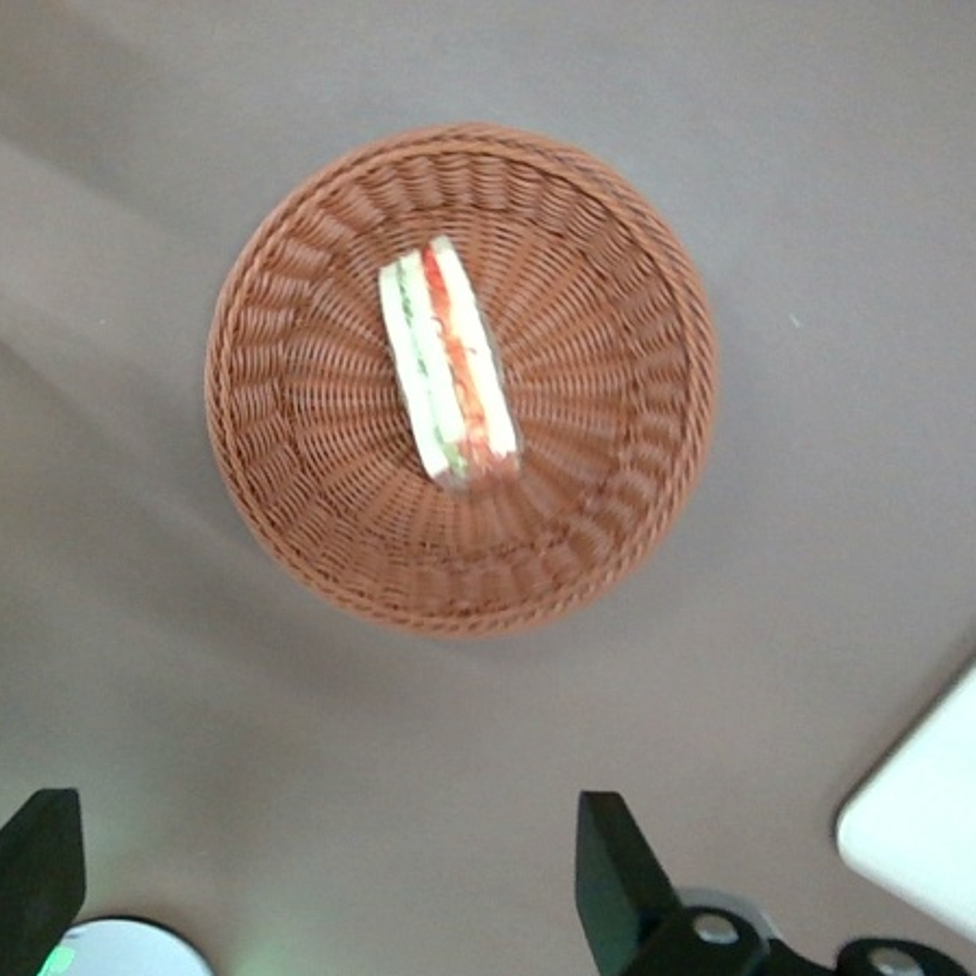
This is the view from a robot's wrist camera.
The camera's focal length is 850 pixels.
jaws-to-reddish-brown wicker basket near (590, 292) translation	Right by 13cm, up by 14cm and forward by 37cm.
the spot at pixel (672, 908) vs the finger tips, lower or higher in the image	Lower.
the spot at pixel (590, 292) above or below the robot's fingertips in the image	Above.
